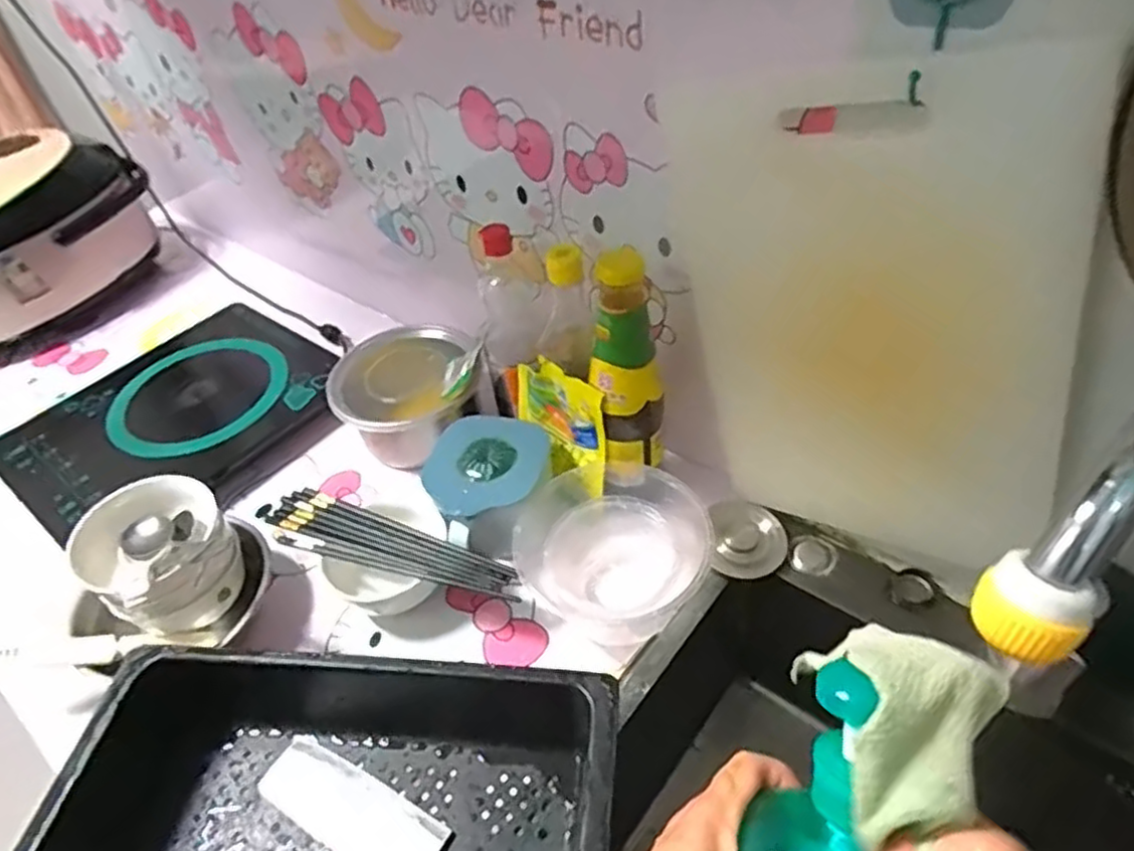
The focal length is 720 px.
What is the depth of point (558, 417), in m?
0.663
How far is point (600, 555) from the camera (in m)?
0.604
